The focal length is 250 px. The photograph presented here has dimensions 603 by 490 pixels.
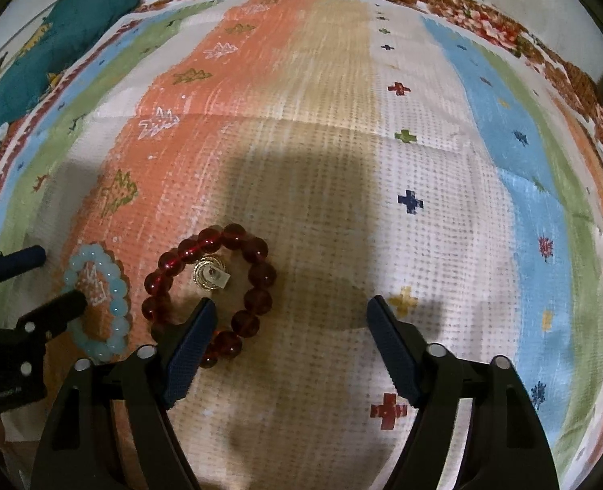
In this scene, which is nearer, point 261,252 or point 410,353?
point 410,353

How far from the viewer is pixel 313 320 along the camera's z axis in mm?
113

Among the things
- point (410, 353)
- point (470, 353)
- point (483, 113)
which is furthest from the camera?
point (483, 113)

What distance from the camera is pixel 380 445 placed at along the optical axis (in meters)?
0.087

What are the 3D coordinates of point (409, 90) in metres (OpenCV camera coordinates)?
(0.097, -0.136, 0.174)

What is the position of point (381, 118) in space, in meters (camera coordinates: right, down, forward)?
(0.060, -0.092, 0.159)

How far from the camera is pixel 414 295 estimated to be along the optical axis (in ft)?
0.383

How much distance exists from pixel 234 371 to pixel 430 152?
0.179m

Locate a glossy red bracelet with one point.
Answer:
[256, 299]

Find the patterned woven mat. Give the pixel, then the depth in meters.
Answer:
(438, 227), 0.129 meters

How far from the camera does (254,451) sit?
0.087 m

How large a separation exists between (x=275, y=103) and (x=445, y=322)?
18.2 centimetres

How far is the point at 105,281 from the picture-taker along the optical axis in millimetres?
114

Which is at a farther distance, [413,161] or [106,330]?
[413,161]

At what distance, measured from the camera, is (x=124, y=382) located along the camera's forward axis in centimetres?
5.2

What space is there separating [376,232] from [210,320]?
9.4 centimetres

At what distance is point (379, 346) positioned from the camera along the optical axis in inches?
3.79

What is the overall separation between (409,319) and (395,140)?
115 millimetres

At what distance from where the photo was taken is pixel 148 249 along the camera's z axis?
0.400ft
